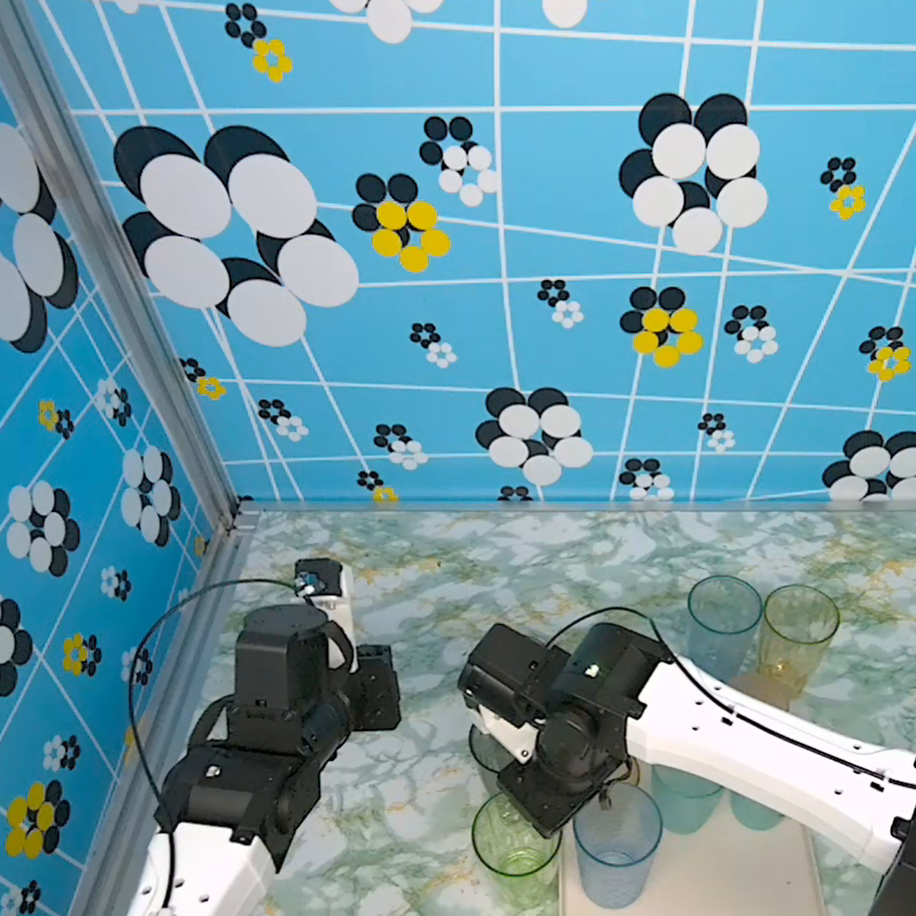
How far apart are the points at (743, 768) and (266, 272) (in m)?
0.816
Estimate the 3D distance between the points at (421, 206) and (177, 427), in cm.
46.6
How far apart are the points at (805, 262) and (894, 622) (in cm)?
46.6
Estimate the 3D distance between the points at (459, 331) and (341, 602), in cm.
50.2
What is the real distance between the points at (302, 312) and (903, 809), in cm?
88.6
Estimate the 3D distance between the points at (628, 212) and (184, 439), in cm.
66.8
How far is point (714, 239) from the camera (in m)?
0.963
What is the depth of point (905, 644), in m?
1.081
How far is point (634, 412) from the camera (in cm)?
115.6
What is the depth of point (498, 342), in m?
1.067
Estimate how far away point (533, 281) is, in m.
1.009
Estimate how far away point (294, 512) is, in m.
1.243
